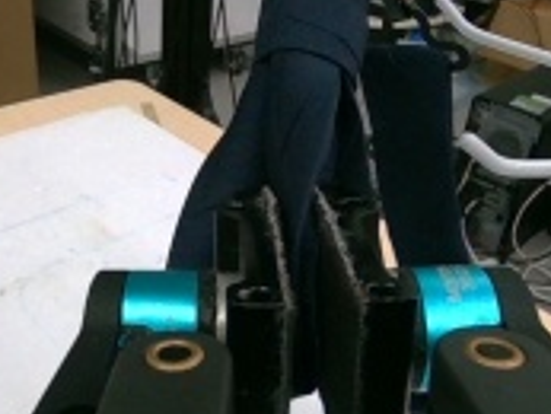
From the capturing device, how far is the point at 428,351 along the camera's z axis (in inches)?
3.28

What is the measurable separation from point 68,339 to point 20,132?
27.0 centimetres

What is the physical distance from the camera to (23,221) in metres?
0.463

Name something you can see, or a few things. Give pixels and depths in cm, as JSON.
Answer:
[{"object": "dark navy cloth strip", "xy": [310, 30], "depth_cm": 11.5}]

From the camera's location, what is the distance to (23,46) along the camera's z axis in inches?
79.42

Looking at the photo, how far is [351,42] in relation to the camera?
0.387ft

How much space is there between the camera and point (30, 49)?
2034 millimetres

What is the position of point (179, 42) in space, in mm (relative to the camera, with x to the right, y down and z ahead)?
(-201, -341, 1435)

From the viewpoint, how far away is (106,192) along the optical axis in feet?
1.659

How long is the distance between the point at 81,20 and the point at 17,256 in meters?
2.023

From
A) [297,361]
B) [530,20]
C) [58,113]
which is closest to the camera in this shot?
[297,361]

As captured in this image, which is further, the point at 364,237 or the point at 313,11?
the point at 313,11

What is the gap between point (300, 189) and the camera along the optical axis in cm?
10.8

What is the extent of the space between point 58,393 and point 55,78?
2386 mm

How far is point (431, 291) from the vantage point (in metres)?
0.086

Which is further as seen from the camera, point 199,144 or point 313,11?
point 199,144

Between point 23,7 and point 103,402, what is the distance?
2.120 m

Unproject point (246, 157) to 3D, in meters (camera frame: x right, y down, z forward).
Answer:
(-0.005, -0.008, 0.120)
